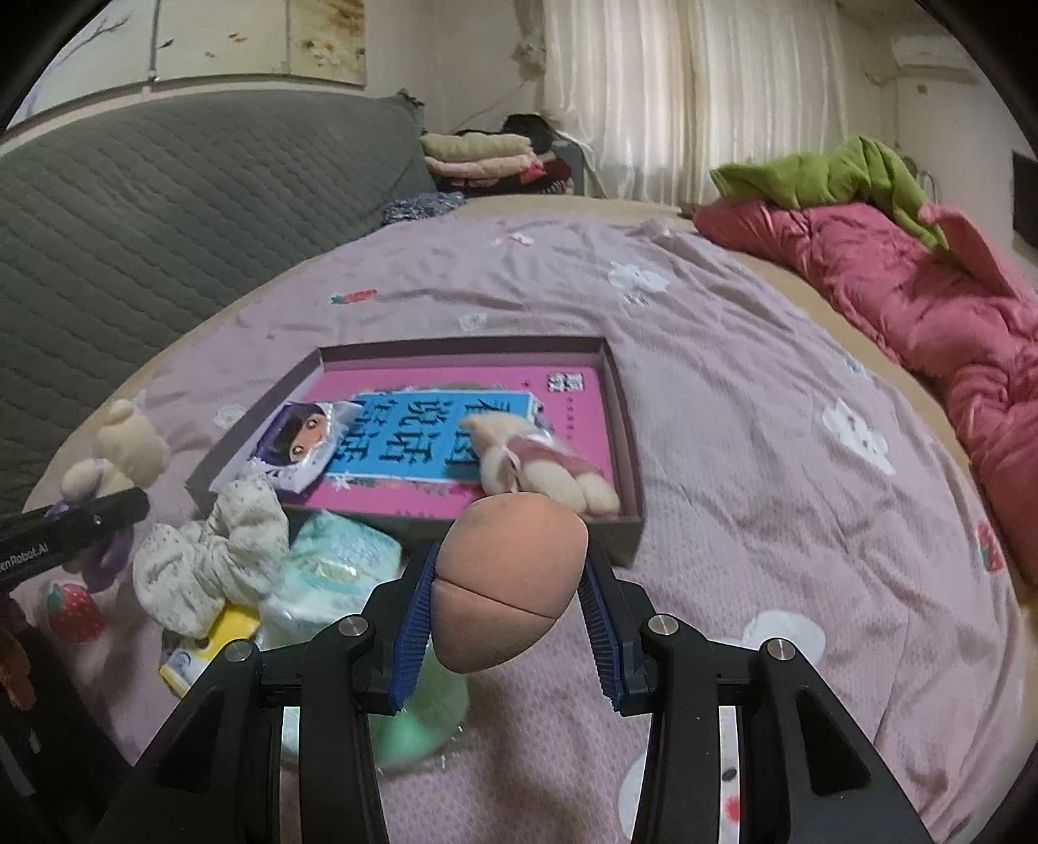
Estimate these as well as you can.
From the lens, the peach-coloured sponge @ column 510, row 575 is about 9.3 centimeters away.
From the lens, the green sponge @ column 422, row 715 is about 12.1 centimeters away.
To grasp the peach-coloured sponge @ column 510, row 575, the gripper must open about 3.6 centimeters.
